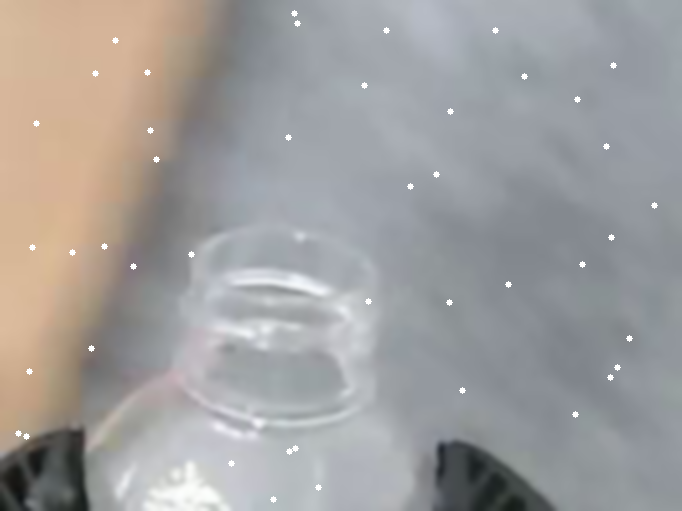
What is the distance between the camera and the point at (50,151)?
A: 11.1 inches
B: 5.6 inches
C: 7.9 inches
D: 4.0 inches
A

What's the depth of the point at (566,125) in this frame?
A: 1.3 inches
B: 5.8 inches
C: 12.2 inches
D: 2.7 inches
C

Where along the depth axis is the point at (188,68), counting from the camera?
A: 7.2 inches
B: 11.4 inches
B

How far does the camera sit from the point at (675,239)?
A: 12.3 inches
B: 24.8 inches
A

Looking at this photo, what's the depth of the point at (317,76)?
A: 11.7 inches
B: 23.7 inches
A

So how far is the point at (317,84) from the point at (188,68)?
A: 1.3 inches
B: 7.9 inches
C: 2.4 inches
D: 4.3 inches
A

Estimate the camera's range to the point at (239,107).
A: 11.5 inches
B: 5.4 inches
A

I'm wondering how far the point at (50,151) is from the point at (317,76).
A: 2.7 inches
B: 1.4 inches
A

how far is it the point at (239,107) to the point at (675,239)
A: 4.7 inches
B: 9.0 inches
A

